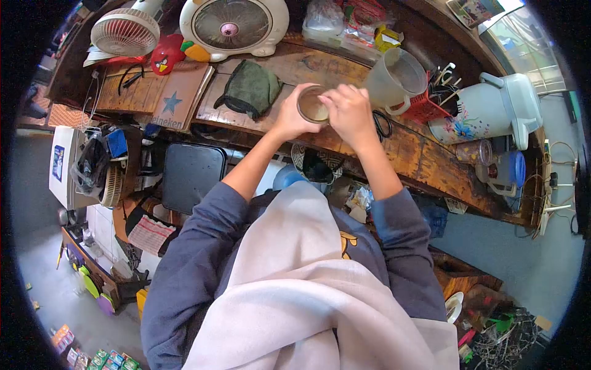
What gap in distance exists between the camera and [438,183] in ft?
1.698

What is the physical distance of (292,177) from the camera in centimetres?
112.0

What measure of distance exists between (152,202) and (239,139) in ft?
2.192

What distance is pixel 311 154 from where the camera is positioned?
0.735 m

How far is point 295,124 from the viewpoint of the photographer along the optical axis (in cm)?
35.2

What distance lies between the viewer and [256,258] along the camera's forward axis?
0.202 meters

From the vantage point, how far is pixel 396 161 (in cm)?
49.9

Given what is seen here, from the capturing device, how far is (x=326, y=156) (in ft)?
2.417

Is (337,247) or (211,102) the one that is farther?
(211,102)

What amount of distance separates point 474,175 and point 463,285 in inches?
20.84

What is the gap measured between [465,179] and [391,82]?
0.486 meters

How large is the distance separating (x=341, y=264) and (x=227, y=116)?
440mm

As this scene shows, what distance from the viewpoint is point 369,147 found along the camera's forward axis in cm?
28.1

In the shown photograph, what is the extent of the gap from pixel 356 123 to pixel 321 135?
206mm

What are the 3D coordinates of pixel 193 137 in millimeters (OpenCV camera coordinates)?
(-565, -280, 859)

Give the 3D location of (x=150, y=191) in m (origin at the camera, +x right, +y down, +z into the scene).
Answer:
(-0.844, 0.003, 0.821)

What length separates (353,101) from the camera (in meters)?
0.255

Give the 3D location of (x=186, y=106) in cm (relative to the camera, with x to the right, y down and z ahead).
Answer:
(-30.3, -22.3, 40.0)

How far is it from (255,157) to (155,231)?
67.6 cm
